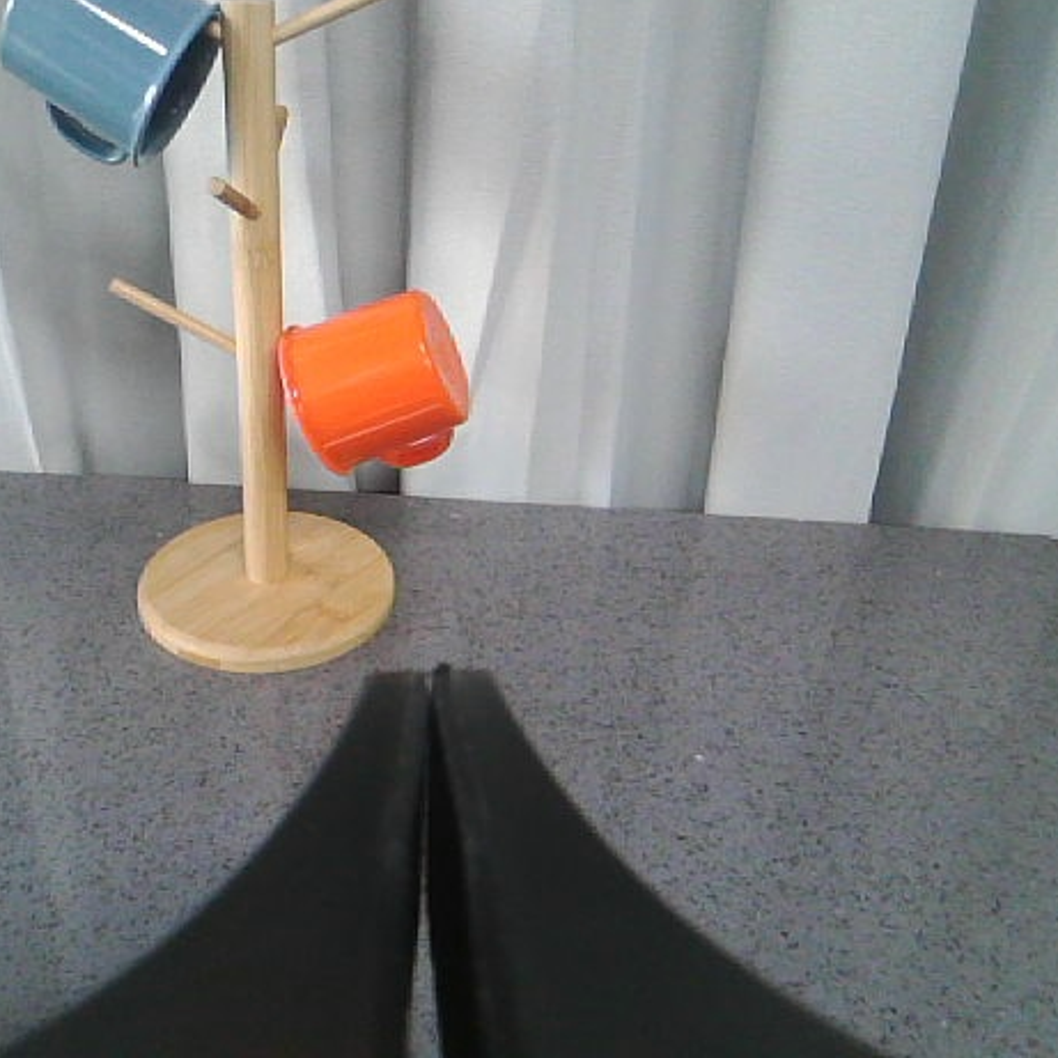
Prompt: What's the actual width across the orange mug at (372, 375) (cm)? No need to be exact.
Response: I'd say 8cm.

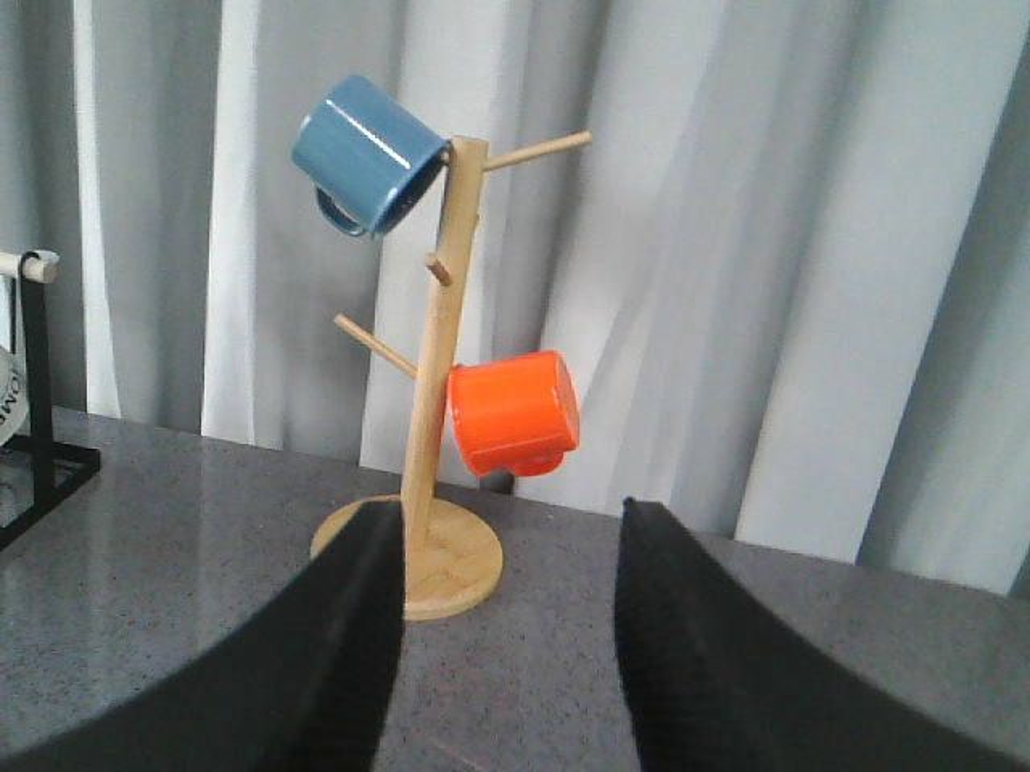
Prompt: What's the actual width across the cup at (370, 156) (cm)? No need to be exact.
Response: I'd say 8cm.

